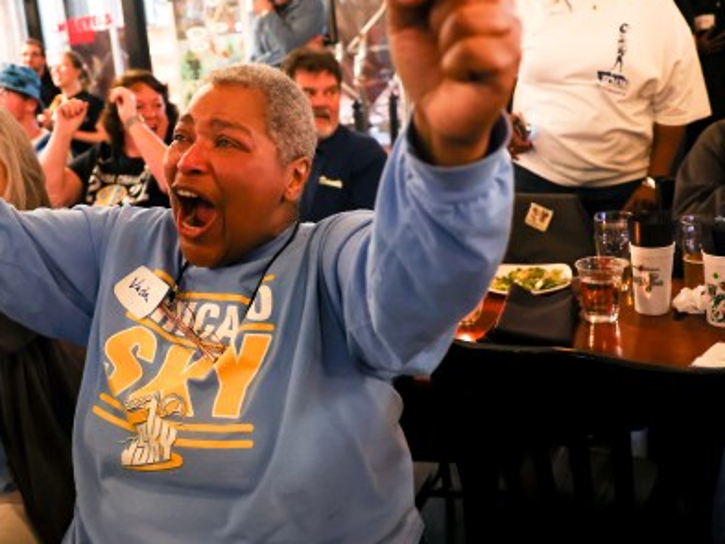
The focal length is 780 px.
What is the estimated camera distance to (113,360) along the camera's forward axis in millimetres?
1219

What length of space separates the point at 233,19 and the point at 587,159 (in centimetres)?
417

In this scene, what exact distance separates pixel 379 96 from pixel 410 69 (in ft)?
16.8

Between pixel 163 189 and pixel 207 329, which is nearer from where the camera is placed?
pixel 207 329

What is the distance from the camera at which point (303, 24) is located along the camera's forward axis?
4.95 meters

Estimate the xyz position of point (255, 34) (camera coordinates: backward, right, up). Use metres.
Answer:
(-5.14, -0.72, 1.60)

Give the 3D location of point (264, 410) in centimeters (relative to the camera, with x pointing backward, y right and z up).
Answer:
(-109, -14, -19)

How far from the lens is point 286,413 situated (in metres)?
1.07

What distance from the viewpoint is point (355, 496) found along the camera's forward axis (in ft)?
3.65

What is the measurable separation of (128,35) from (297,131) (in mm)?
6059

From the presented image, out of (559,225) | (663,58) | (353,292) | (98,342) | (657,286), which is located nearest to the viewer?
(353,292)

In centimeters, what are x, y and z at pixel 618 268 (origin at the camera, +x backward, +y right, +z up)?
(-186, 60, 1)

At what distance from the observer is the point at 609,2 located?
2.86 meters

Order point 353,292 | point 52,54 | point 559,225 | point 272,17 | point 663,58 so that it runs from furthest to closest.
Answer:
point 52,54, point 272,17, point 663,58, point 559,225, point 353,292

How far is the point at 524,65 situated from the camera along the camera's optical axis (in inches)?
119

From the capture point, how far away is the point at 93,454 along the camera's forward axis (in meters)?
1.22

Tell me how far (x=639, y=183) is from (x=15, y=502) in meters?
2.38

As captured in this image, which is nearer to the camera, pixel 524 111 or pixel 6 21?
pixel 524 111

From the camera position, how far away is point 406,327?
35.0 inches

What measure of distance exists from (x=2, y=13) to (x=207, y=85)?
741cm

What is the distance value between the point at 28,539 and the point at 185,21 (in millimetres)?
5703

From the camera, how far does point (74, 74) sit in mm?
4900
